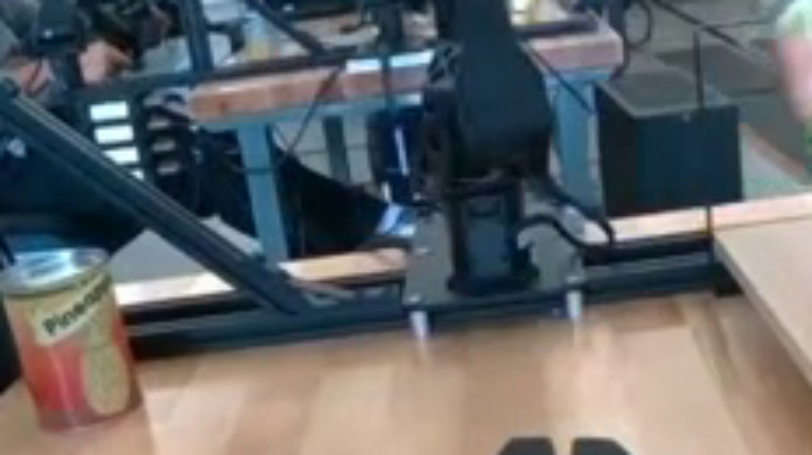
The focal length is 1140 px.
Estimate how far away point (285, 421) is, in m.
0.683
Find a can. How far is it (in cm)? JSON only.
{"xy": [61, 299], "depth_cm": 69.3}
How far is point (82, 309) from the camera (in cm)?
69.8
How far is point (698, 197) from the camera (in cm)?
276.0
